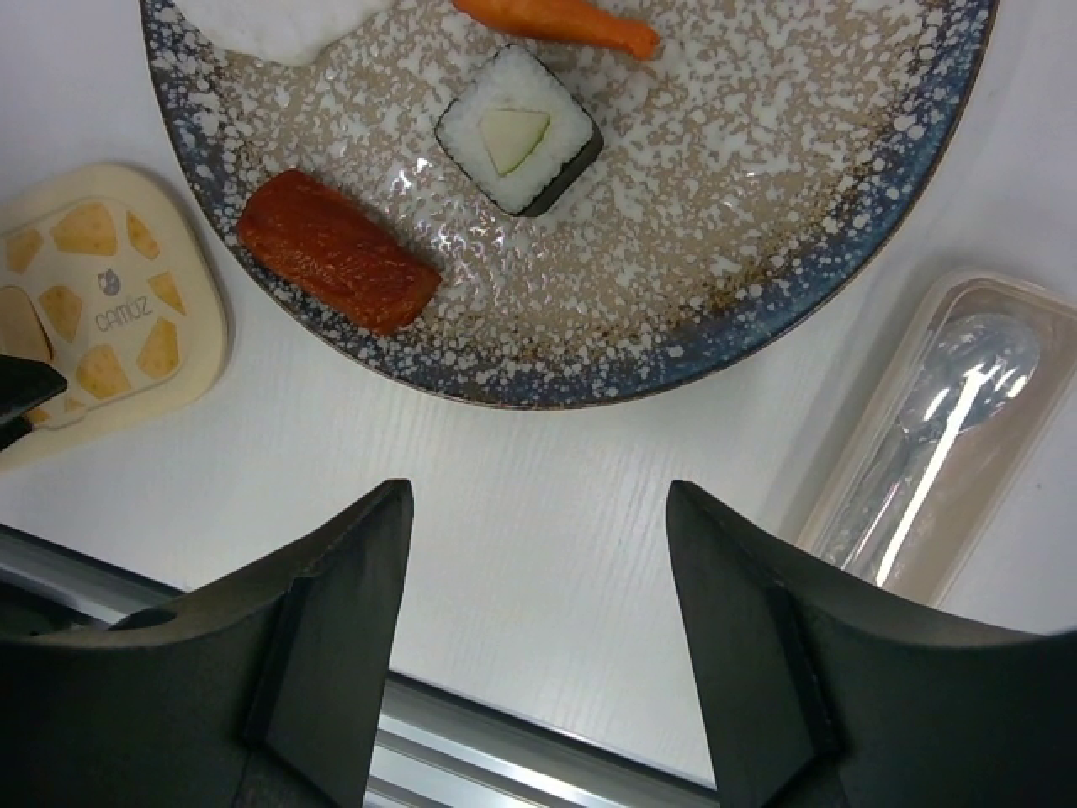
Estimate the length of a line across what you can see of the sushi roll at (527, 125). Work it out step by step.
Physical span: about 4.0 cm
Edges: (473, 180), (565, 88)
Span in pixels = sqrt((565 - 473)^2 + (180 - 88)^2) = 130 px
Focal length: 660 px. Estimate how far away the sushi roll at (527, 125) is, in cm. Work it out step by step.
Depth = focal length * physical span / span in pixels = 660 * 4.0 / 130 = 20.3 cm
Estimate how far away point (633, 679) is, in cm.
28.2
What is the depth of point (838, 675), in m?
0.065
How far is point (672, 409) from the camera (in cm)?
24.9
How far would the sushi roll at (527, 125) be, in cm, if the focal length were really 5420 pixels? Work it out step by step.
Depth = focal length * physical span / span in pixels = 5420 * 4.0 / 130 = 166.8 cm
